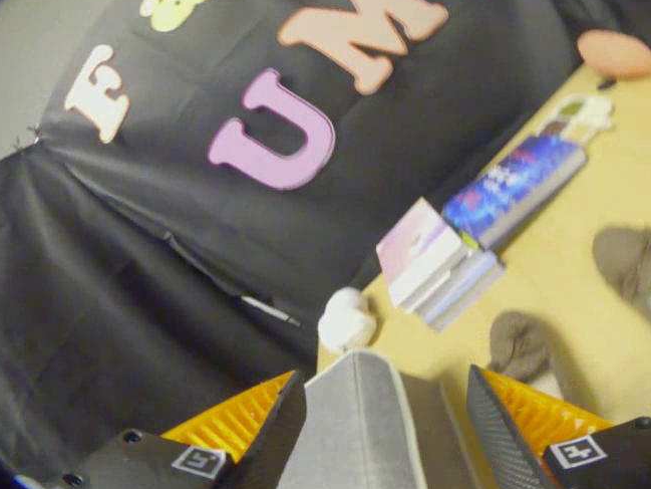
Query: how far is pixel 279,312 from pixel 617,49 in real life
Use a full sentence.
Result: In the real scene, pixel 617,49 and pixel 279,312 are separated by 128.3 cm, point to point.
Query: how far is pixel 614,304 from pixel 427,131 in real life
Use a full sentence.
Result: In the real scene, pixel 427,131 and pixel 614,304 are separated by 69.1 cm, point to point.
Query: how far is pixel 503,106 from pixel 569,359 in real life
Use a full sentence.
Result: In the real scene, pixel 569,359 and pixel 503,106 are separated by 77.7 cm, point to point.
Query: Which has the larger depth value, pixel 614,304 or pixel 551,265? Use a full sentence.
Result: Of pixel 614,304 and pixel 551,265, the one farther from the camera is pixel 551,265.
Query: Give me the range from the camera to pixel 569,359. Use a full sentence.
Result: The camera sees pixel 569,359 at a depth of 28.6 cm.
